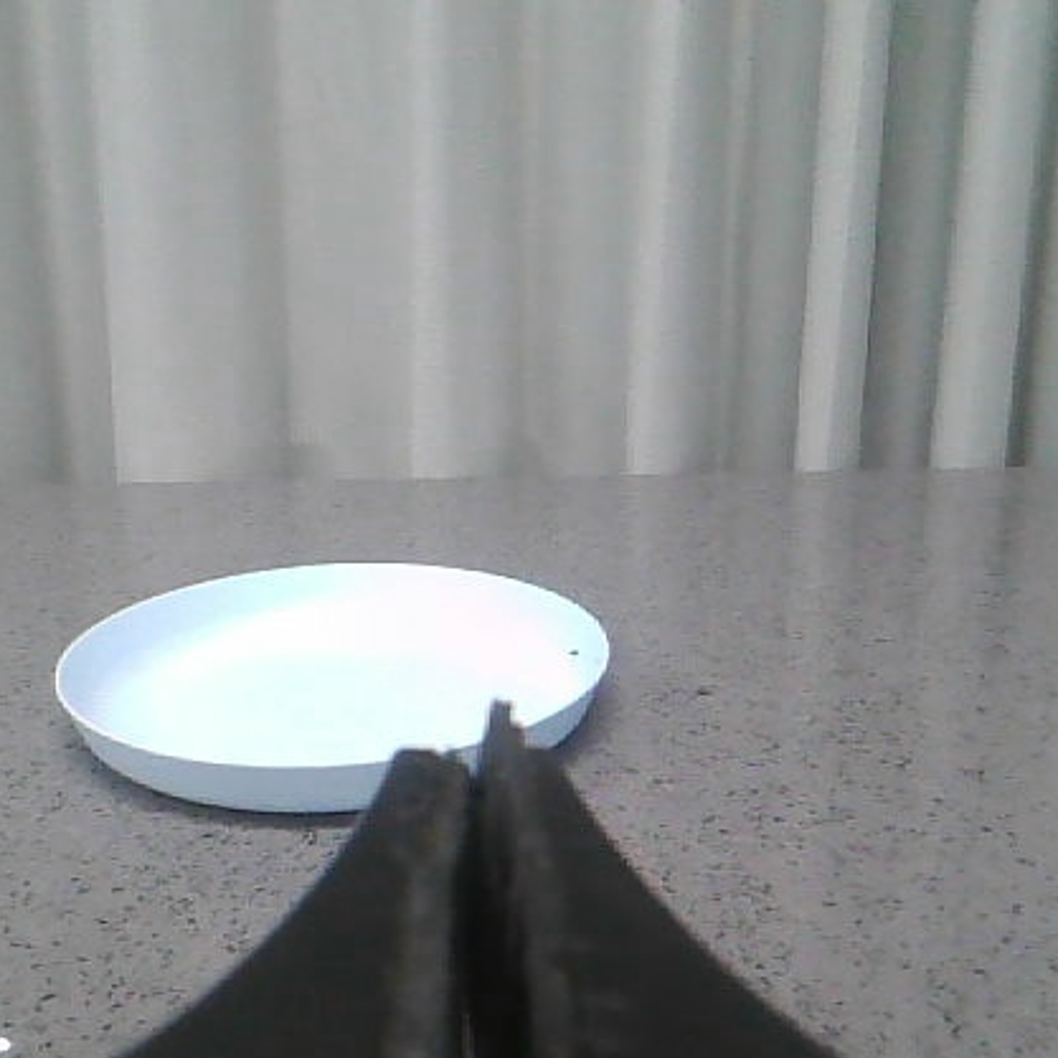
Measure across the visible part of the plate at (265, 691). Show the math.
Physical span: about 17.6 cm
Opposite edges: (57, 687), (594, 687)
Span in the image = 594 - 57 = 537 px
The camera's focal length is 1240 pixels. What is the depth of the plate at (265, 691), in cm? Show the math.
Depth = focal length * physical span / span in the image = 1240 * 17.6 / 537 = 40.6 cm
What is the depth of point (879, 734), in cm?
40.4
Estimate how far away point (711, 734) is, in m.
0.405
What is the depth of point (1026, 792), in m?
0.364
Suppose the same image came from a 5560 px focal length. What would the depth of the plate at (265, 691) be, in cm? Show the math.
Depth = focal length * physical span / span in the image = 5560 * 17.6 / 537 = 182.2 cm
